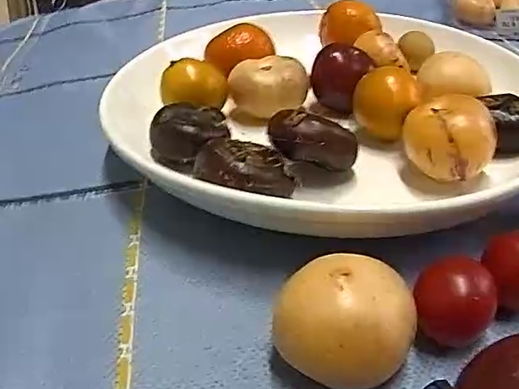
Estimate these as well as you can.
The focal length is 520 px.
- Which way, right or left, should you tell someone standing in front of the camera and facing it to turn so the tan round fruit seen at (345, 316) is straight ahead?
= left
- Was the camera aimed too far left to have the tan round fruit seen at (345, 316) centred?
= yes
